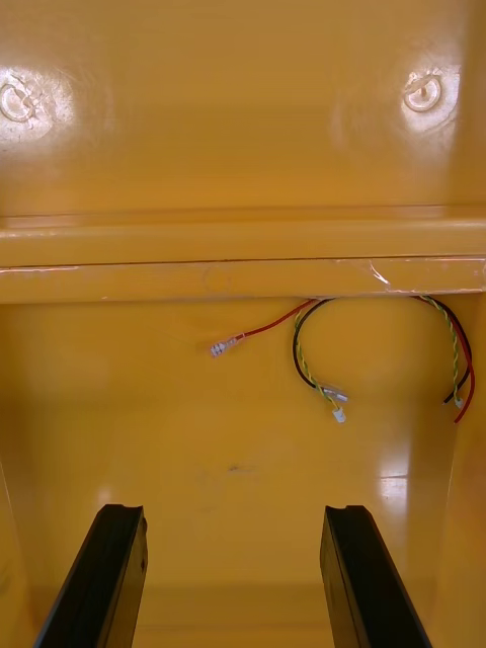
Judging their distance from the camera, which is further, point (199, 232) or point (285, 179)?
point (285, 179)

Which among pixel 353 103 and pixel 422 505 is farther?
pixel 422 505

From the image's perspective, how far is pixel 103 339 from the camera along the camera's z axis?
23.8 cm

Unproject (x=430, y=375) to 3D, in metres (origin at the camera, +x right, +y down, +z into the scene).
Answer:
(0.122, 0.032, 0.247)

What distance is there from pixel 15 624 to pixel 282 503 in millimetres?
206

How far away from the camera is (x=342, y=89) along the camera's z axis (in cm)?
20.4

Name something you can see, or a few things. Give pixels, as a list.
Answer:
- limp red-yellow cable (296, 349)

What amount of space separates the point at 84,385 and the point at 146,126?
0.15 metres

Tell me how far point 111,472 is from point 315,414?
13.9 centimetres

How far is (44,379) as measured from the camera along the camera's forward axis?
0.24 metres

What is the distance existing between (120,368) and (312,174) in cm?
15.7

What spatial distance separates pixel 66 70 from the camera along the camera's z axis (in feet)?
0.66

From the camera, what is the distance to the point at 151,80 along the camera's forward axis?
20.1 cm

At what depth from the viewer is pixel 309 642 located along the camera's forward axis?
0.29 m

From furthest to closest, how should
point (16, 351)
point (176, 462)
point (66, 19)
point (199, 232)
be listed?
point (176, 462) → point (16, 351) → point (66, 19) → point (199, 232)

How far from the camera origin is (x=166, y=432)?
0.26m

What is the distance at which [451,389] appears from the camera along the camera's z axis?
0.25m

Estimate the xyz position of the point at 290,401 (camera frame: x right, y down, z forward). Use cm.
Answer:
(3.5, 4.9, 25.0)
